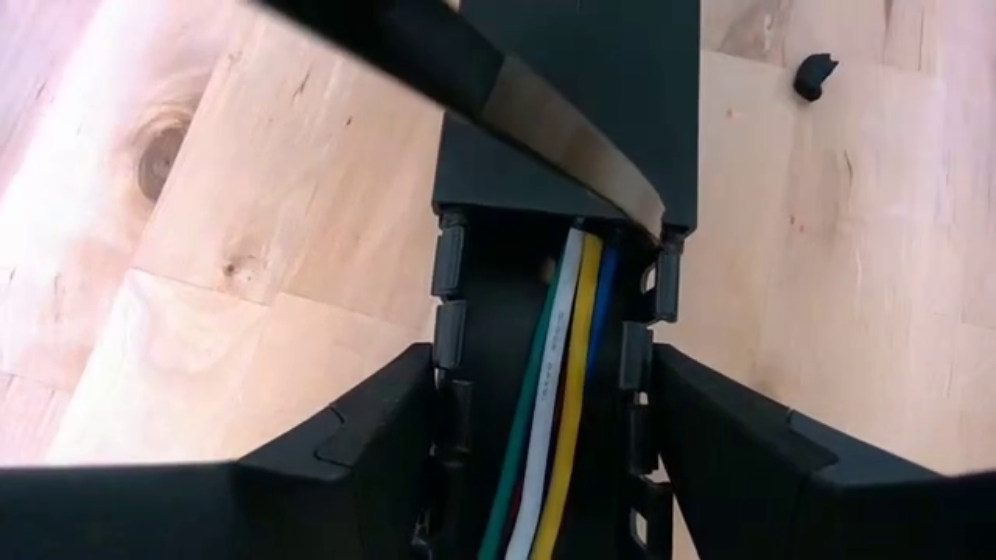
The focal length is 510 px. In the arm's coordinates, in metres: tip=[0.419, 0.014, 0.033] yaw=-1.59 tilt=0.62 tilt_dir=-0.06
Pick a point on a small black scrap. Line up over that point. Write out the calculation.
Small black scrap: at (817, 67)
Where the gripper would land: (548, 373)
Offset right in the image: about 0.084 m
Offset up in the image: about 0.094 m
Image right, in the arm's axes = (cos(yaw), sin(yaw)) = (cos(-1.59), sin(-1.59)) = (-0.019, -1.000)
Image up, in the arm's axes = (-sin(yaw), cos(yaw)) = (1.000, -0.019)
Move = offset right * image right + offset up * image up = 0.084 * (-0.019, -1.000) + 0.094 * (1.000, -0.019) = (0.092, -0.086) m
New position = tip + move = (0.419, 0.014) + (0.092, -0.086) = (0.511, -0.072) m
Distance to move = sqrt(0.092^2 + (-0.086)^2) = 0.126 m
Already lined up (within 0.02 m)? 0.126 >= 0.02, so no
